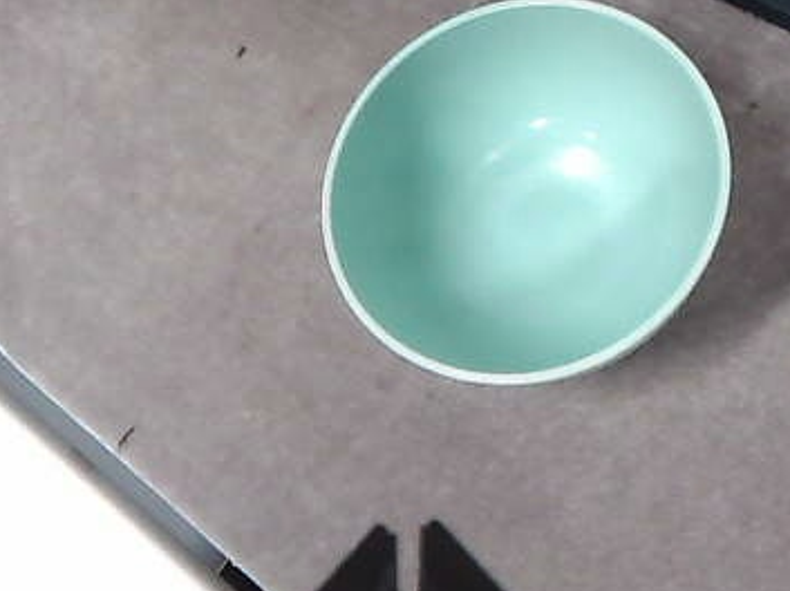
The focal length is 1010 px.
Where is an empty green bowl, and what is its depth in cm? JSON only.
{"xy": [527, 191], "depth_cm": 34.0}
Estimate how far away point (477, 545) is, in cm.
32.2
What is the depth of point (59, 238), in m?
0.408
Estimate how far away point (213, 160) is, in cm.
39.5
